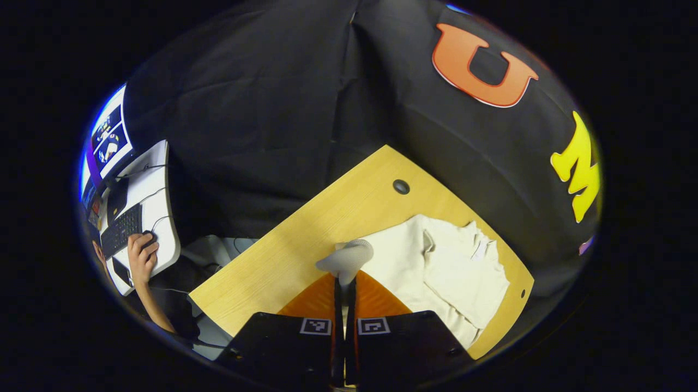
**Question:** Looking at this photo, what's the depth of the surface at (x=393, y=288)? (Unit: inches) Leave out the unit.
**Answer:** 10.9

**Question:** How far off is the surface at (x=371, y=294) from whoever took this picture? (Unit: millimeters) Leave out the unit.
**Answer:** 101

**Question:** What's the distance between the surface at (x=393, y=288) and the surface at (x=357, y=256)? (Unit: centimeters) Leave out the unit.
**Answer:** 20.7

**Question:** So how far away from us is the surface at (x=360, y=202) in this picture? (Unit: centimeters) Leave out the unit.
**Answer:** 41.7

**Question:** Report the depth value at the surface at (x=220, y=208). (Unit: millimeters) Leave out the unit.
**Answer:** 846

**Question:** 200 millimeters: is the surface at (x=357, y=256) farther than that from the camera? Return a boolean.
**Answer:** false

